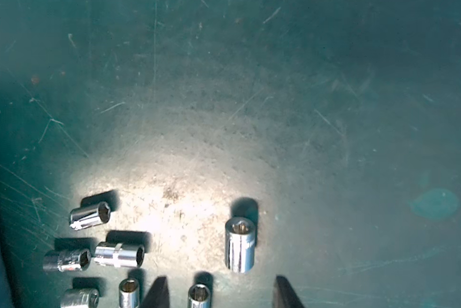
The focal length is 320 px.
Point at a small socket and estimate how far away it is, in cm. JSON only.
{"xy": [199, 294], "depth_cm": 18.6}
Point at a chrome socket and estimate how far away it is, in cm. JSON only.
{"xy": [110, 254], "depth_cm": 18.0}
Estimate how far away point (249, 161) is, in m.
0.162
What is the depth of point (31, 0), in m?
0.163
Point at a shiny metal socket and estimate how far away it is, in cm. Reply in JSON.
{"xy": [239, 226], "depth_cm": 16.6}
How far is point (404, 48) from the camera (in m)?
0.136
